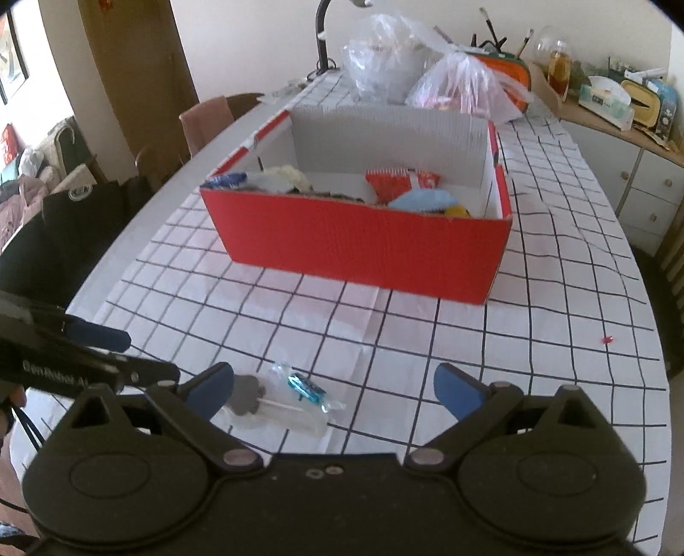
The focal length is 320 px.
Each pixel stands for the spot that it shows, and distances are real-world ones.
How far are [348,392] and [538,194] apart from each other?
380mm

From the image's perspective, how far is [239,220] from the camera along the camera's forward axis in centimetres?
28.6

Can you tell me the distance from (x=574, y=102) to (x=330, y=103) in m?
0.69

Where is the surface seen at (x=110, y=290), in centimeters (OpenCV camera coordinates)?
(-31.3, -0.2, 36.2)

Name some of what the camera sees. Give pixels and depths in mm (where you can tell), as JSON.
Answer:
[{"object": "cluttered sideboard", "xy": [620, 110]}, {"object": "small blue-wrapped candy", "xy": [306, 387], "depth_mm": 244}, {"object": "red cardboard box", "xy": [362, 240], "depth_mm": 257}]

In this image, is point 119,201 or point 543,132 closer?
point 543,132

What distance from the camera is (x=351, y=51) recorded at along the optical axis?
56.5cm

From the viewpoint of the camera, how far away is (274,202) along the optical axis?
0.824 ft

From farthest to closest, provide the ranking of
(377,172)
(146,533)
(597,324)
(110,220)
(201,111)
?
1. (201,111)
2. (110,220)
3. (377,172)
4. (597,324)
5. (146,533)

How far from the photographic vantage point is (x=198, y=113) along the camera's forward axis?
0.73 m

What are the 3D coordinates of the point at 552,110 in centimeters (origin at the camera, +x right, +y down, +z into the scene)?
(53.0, -44.6, 55.5)

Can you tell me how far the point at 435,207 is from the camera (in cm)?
25.7

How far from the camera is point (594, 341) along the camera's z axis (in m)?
0.23

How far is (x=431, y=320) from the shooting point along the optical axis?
0.28 m

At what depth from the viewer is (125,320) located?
323 mm

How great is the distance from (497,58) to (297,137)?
0.44 meters

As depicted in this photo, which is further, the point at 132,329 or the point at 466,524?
the point at 132,329

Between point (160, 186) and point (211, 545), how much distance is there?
88.8cm
